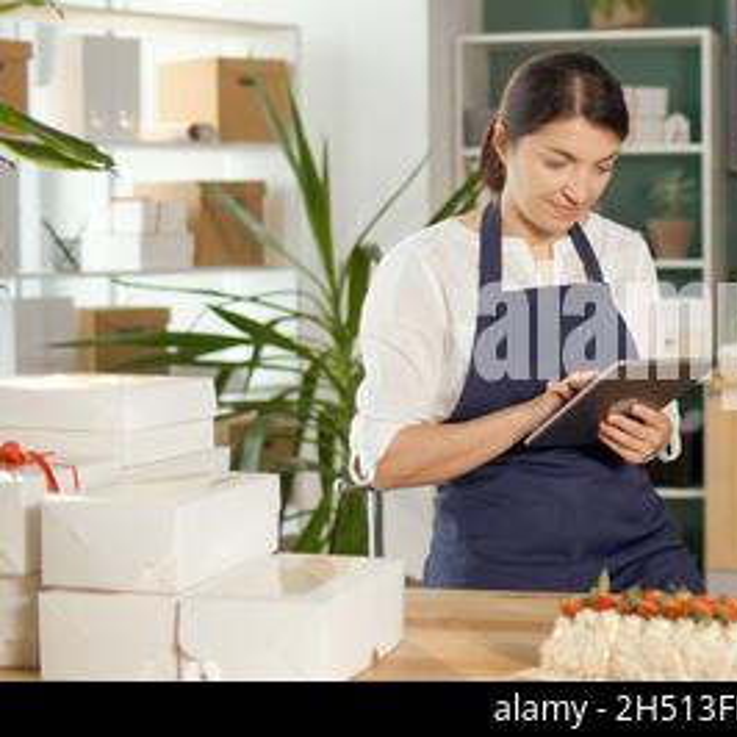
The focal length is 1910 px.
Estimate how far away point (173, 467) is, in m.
2.326
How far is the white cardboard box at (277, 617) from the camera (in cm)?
203.3
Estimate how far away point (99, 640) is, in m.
2.070
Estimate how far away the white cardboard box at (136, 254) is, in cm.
543.4
